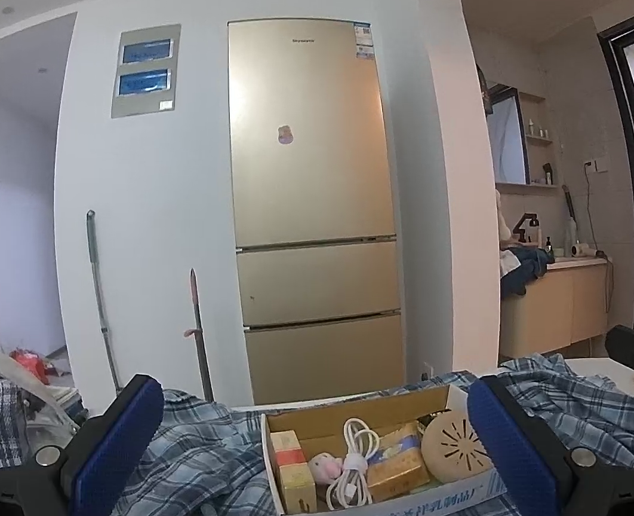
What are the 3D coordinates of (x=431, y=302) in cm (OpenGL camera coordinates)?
(48.1, -18.6, -148.6)

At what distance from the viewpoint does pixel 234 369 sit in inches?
62.92

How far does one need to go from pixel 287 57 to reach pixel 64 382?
2.798m

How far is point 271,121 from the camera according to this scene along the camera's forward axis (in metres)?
1.105

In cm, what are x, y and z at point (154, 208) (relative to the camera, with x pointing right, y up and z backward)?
(-72.6, 22.6, -151.9)

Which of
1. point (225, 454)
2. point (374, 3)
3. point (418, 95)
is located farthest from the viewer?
point (374, 3)

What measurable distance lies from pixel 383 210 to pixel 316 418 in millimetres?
883

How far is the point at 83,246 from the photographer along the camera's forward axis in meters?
1.457

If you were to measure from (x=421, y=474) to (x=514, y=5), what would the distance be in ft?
7.735

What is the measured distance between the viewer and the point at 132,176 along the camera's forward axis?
58.88 inches

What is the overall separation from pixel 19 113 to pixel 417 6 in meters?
3.406

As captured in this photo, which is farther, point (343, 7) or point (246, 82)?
point (343, 7)

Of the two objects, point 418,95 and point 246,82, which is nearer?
point 246,82

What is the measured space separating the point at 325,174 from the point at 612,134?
173.3 centimetres

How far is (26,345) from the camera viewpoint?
2415 millimetres

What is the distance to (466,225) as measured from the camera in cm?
131.6

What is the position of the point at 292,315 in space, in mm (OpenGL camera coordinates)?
(-75, -178, -1129)

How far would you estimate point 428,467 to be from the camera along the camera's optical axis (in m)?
0.266

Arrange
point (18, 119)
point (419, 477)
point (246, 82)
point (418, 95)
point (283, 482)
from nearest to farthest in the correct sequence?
point (283, 482), point (419, 477), point (246, 82), point (418, 95), point (18, 119)

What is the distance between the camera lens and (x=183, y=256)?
1549mm

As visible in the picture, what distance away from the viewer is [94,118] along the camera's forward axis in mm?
1444

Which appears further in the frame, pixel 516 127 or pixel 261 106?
pixel 516 127

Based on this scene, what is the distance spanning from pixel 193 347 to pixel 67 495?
1627mm
